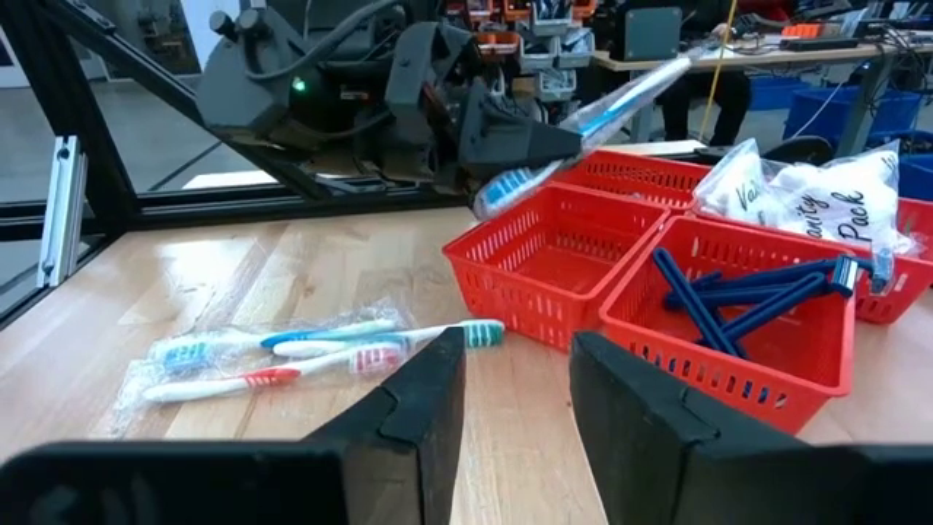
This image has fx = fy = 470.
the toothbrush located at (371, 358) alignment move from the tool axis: left by 7.5 cm, down by 11.0 cm
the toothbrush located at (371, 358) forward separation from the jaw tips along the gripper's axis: 17.1 cm
